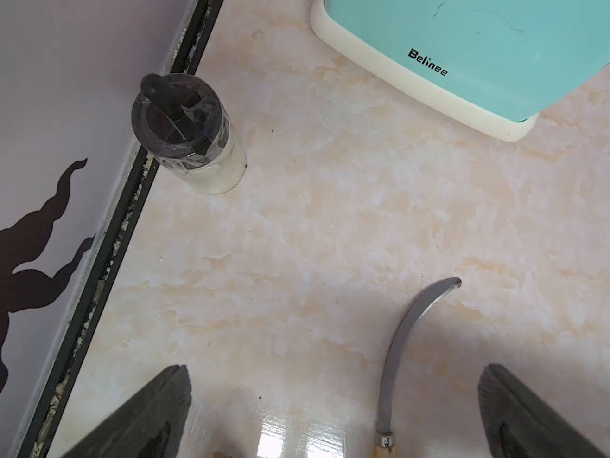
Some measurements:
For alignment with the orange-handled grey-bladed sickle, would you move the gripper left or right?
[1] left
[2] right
2
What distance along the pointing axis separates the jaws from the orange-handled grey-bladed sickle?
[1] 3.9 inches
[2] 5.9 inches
1
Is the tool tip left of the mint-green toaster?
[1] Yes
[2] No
1
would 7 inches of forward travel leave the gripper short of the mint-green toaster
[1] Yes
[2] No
1
